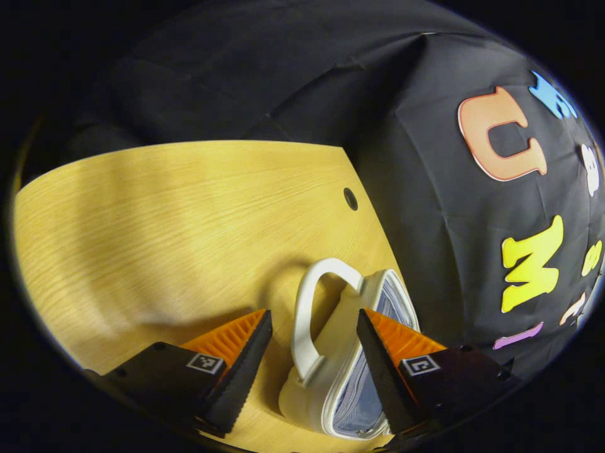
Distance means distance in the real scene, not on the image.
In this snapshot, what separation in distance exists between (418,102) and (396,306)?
559mm

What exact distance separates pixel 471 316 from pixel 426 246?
1.308 feet

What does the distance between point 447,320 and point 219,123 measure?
43.59 inches

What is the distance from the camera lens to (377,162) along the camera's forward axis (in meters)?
0.498

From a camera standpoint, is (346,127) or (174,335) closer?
(174,335)

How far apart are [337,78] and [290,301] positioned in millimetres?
627

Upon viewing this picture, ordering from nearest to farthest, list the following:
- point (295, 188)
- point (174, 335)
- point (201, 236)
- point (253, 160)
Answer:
1. point (174, 335)
2. point (201, 236)
3. point (253, 160)
4. point (295, 188)

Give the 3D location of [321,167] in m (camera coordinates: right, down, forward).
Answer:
(0.033, -0.125, 0.362)

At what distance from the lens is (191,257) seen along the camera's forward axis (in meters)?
0.128

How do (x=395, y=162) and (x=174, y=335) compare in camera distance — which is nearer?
(x=174, y=335)

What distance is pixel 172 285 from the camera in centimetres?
10.9

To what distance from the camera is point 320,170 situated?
0.356 m

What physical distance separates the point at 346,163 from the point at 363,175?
2.65 inches

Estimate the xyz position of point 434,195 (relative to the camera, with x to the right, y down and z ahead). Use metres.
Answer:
(0.349, -0.098, 0.450)

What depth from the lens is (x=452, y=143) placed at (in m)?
0.377

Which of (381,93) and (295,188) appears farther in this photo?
(381,93)

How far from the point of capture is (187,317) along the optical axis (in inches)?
4.20

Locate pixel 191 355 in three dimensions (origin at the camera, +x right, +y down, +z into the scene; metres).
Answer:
(-0.054, 0.067, 0.064)

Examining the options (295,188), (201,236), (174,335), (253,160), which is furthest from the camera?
(295,188)

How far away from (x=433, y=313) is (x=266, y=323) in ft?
2.343

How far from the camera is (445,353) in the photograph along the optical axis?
5.8 centimetres

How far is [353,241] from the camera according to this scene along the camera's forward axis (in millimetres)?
357

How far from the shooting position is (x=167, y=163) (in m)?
0.130
